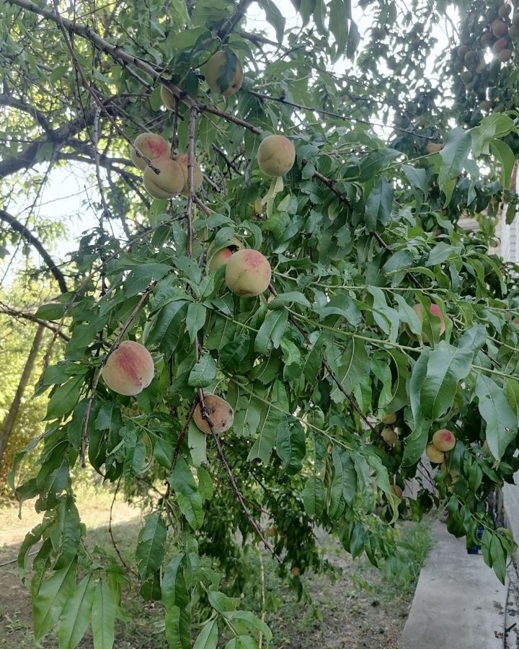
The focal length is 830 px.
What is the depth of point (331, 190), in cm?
122.1
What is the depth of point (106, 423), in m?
1.01
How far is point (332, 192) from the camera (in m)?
1.23
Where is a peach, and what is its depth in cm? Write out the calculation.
Position in the image: (128, 368)
Endpoints: (117, 392), (140, 345)
Apparent span = √((140 − 117)² + (392 − 345)²) = 52 px
Actual span ≈ 6.8 cm
Distance = focal length × actual span ÷ apparent span = 830 × 6.8 ÷ 52 = 108.5 cm
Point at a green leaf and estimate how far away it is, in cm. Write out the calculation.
Position in the image: (52, 599)
Endpoints: (34, 637), (73, 561)
Apparent span = √((73 − 34)² + (637 − 561)²) = 85 px
Actual span ≈ 9.8 cm
Distance = focal length × actual span ÷ apparent span = 830 × 9.8 ÷ 85 = 95.7 cm
